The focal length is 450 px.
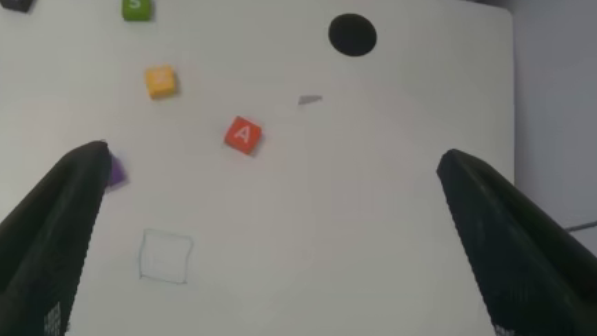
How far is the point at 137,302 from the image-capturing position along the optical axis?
0.42m

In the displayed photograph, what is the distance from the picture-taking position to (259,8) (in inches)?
21.36

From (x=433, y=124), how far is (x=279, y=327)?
286mm

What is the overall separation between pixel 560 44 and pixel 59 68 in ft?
1.79

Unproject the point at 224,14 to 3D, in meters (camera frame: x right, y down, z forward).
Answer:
(-0.090, -0.183, 0.531)

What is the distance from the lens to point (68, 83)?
1.540 feet

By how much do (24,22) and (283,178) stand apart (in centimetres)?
34.8

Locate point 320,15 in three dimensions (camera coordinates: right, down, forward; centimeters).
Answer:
(2.5, -18.4, 55.4)

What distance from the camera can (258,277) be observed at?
448 mm

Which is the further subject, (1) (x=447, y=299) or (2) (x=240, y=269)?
(1) (x=447, y=299)

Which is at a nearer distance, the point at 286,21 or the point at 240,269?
the point at 240,269

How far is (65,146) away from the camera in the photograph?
17.62 inches

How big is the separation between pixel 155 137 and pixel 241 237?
5.65 inches

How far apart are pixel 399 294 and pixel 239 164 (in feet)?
0.70

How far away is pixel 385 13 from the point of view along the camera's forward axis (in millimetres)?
573

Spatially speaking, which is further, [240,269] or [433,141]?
[433,141]

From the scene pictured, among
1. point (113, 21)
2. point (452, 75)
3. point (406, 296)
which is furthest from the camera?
point (452, 75)

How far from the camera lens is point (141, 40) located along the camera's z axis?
0.50 meters

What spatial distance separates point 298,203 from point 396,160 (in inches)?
4.82

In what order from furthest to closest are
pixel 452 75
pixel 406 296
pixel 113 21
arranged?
pixel 452 75, pixel 113 21, pixel 406 296

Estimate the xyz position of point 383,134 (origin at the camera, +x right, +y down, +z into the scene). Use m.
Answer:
(0.094, -0.038, 0.522)

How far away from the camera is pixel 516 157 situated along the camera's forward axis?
56.1cm

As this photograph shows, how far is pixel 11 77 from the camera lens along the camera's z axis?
45.9 centimetres
